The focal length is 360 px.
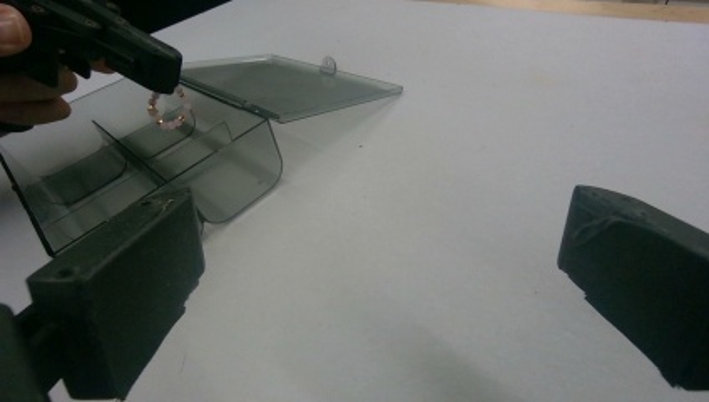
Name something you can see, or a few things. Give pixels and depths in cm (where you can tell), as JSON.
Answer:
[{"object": "dividers", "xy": [126, 151], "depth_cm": 28.1}, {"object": "bracelet", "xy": [171, 108]}]

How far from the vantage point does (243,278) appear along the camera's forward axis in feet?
0.604

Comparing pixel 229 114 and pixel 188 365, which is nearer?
pixel 188 365

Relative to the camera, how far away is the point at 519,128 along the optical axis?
0.238m

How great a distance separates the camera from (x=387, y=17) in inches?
17.18

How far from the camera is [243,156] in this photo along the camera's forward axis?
207 millimetres

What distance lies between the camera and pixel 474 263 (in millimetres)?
169

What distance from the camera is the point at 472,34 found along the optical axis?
0.360m

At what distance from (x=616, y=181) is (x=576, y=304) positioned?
0.083 m

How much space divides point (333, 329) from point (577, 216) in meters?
0.110

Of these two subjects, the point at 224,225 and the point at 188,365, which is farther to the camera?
the point at 224,225

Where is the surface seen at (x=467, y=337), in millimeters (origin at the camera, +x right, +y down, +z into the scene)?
(45, 55, 145)

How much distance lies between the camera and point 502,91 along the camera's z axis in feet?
0.899

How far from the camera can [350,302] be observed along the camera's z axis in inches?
6.49

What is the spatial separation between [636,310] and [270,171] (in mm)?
194

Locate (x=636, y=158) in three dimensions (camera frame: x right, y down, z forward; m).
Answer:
(0.157, -0.024, 0.201)

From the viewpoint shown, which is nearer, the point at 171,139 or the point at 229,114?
the point at 229,114

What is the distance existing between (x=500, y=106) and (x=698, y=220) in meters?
0.132
